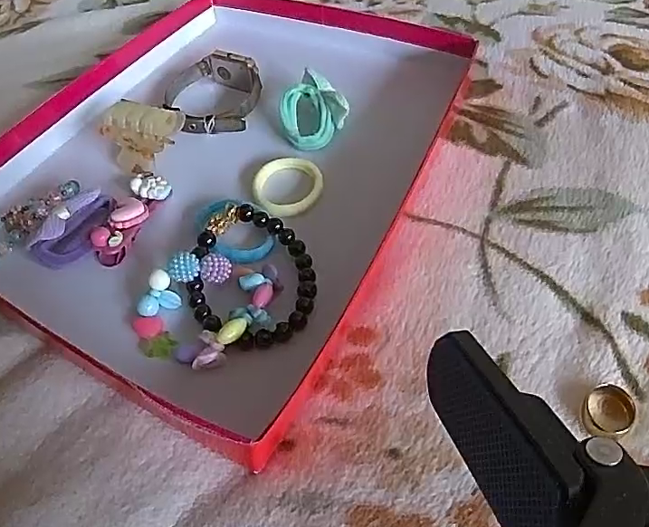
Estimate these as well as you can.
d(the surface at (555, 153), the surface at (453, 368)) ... 23.0 cm
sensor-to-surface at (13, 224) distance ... 25.2 cm
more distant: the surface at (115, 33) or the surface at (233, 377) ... the surface at (115, 33)
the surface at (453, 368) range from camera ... 10.3 cm
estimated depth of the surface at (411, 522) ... 16.7 cm
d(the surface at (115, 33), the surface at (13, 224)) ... 24.4 cm
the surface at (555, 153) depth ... 29.2 cm
